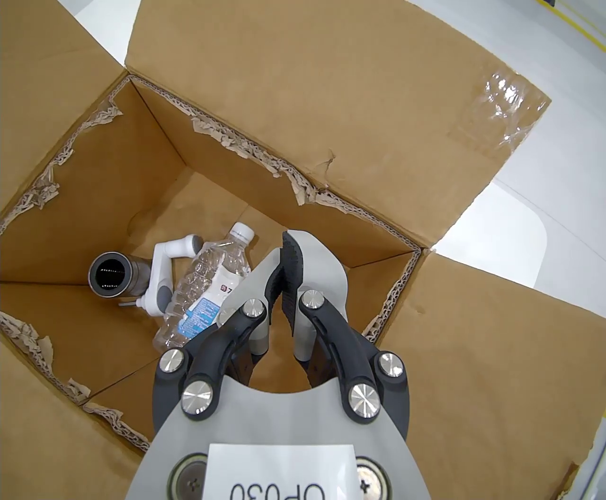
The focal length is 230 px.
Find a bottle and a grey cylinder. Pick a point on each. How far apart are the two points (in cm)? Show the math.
Bottle: pixel (219, 266), depth: about 27.8 cm
Grey cylinder: pixel (114, 275), depth: about 26.0 cm
Gap in the image plane: about 11.4 cm
Depth gap = 27.8 - 26.0 = 1.8 cm
Straight-line distance = sqrt(gap in the image plane^2 + depth gap^2) = sqrt(11.4^2 + 1.8^2) = 11.5 cm
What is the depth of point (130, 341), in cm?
25.3
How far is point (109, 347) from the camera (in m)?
0.222
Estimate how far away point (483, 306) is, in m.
0.140
